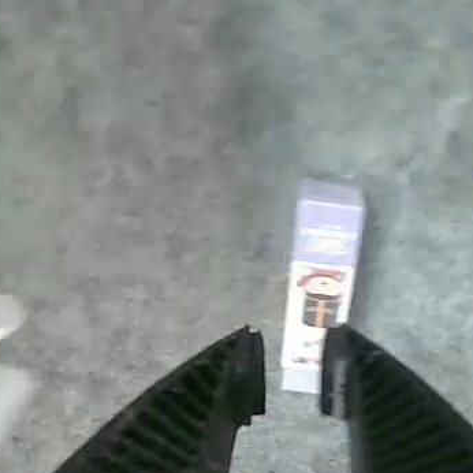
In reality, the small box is 0.7 inches wide.
